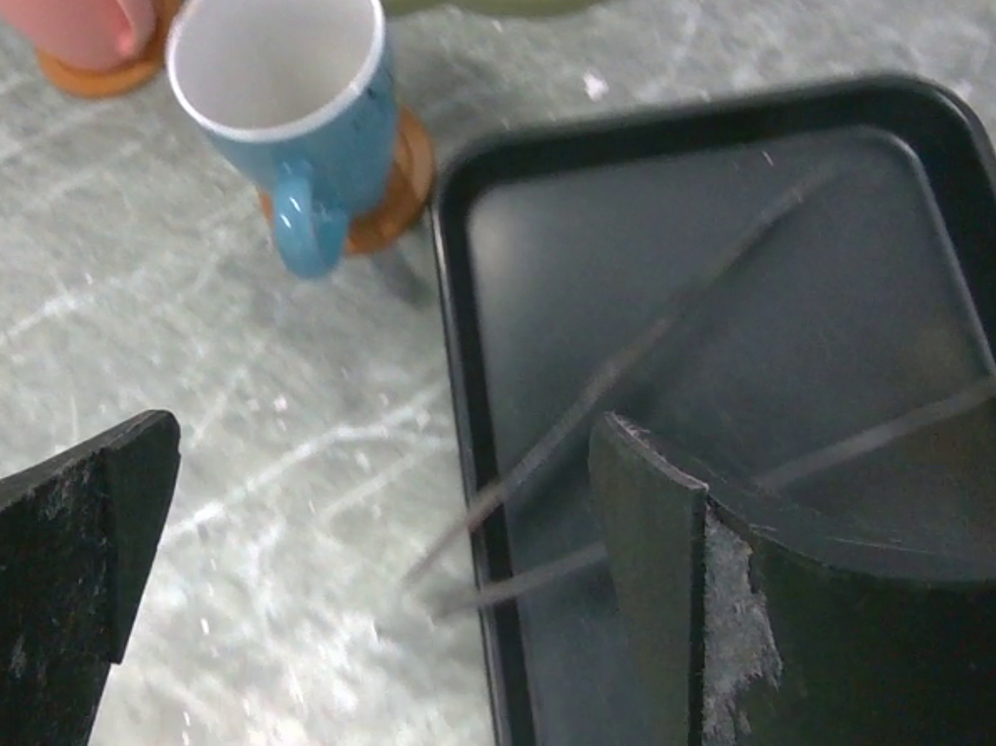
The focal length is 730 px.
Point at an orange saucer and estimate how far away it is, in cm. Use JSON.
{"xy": [389, 219], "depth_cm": 35.2}
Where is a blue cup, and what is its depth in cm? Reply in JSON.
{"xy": [275, 47], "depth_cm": 31.0}
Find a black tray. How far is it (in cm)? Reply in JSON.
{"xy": [886, 298], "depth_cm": 31.5}
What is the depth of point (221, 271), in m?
0.36
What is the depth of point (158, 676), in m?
0.31
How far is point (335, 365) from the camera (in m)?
0.34
